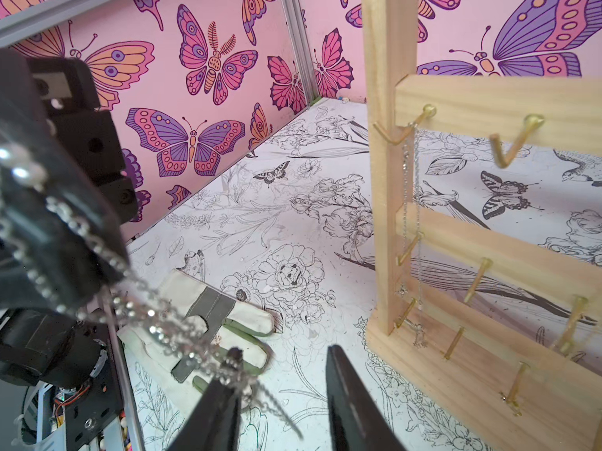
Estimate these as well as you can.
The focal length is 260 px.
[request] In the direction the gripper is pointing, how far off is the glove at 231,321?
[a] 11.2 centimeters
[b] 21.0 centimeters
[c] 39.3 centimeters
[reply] [b] 21.0 centimeters
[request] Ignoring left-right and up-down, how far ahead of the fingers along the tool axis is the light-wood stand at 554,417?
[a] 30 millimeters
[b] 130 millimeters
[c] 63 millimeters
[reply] [c] 63 millimeters
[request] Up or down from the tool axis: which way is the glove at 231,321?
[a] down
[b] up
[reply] [a] down
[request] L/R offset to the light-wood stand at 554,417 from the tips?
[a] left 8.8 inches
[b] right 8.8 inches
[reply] [b] right 8.8 inches
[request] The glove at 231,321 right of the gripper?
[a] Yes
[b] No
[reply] [b] No
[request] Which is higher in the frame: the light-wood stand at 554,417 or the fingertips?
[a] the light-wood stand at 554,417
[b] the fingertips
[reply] [b] the fingertips
